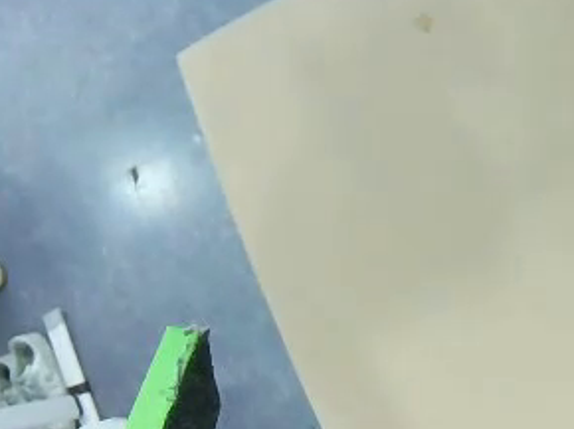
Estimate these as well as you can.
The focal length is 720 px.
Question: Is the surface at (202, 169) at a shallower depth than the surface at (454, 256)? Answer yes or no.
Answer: no

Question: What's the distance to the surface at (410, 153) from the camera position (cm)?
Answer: approx. 67.6 centimeters

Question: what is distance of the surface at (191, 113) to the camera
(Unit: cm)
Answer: approx. 174.2 centimeters

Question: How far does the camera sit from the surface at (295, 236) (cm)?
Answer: approx. 70.7 centimeters

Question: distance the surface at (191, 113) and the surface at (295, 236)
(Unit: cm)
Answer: approx. 109.7 centimeters

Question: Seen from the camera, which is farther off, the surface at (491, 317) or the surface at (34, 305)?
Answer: the surface at (34, 305)

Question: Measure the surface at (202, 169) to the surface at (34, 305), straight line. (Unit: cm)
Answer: approx. 62.4 centimeters

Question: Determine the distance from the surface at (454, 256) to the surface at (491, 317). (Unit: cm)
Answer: approx. 6.7 centimeters

